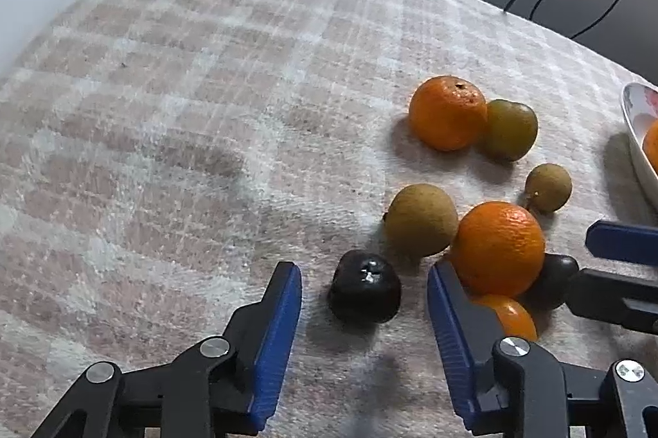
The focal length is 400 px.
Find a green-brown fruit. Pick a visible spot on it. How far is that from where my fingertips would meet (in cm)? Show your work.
Where the fingertips would meet: pixel (364, 273), depth ≈ 13.1 cm
Green-brown fruit: pixel (421, 221), depth ≈ 13.4 cm
Ahead = object depth − fingertip depth = 13.4 − 13.1 = 0.3 cm
Right of the fingertips ≈ 1.9 cm
Down from the fingertips ≈ -1.7 cm
Straight-line distance = √(ahead² + right² + down²) = √(0.3² + 1.9² + (-1.7)²) = 2.6 cm
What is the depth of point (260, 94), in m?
0.18
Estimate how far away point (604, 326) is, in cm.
15.3
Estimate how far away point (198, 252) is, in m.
0.13
